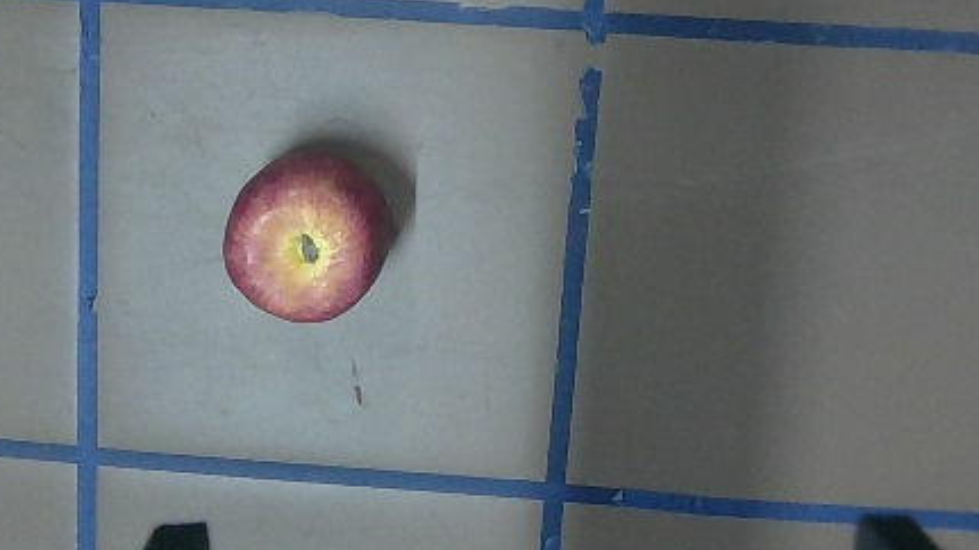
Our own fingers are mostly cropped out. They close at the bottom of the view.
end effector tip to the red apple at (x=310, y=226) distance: 31 centimeters
